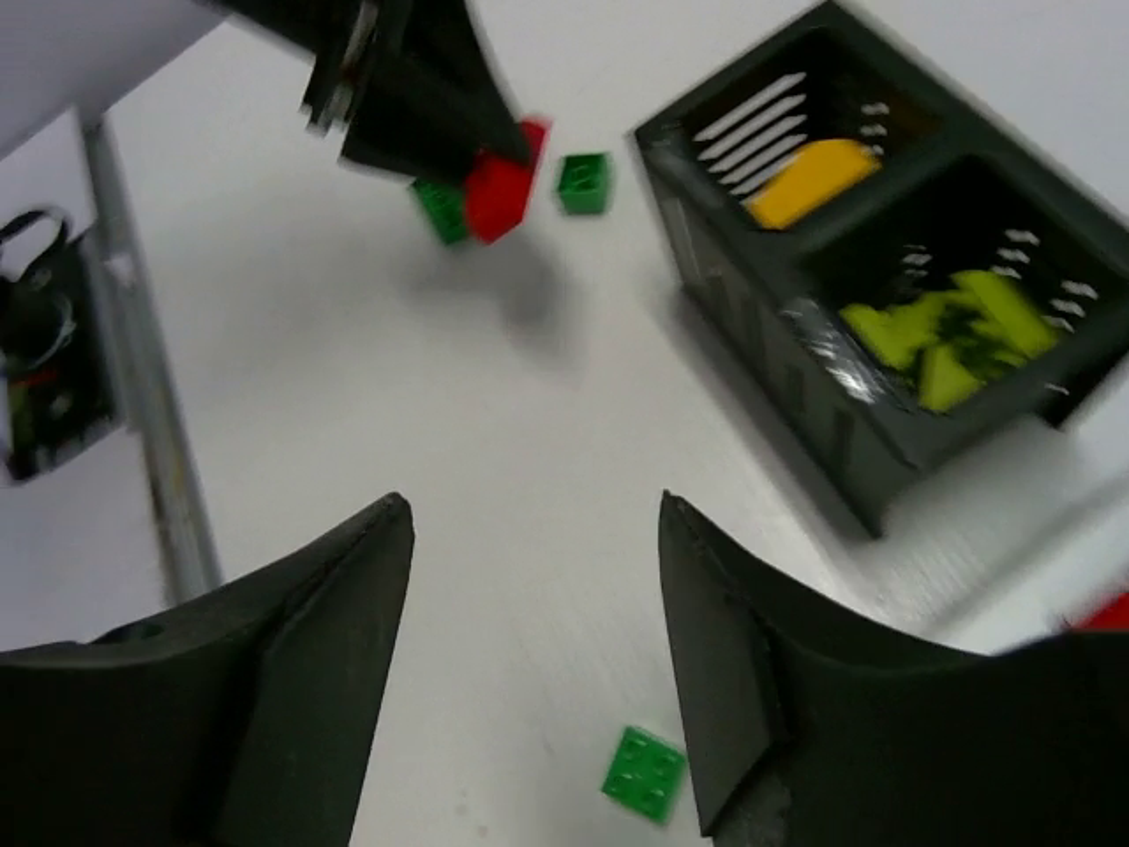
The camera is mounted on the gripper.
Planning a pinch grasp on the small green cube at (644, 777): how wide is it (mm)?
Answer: 31 mm
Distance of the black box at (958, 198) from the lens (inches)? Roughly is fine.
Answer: 11 in
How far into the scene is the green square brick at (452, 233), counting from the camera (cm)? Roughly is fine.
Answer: 48 cm
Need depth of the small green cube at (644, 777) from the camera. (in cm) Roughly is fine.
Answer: 32 cm
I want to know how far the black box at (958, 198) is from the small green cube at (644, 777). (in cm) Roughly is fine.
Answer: 28 cm
